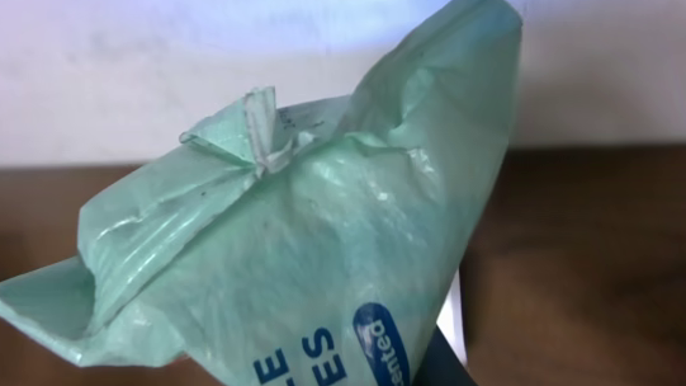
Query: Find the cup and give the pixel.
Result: The camera can't see the cup from here.
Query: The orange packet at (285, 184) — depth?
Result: There isn't an orange packet in this view.
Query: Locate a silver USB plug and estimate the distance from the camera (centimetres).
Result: I don't see any silver USB plug in this image.
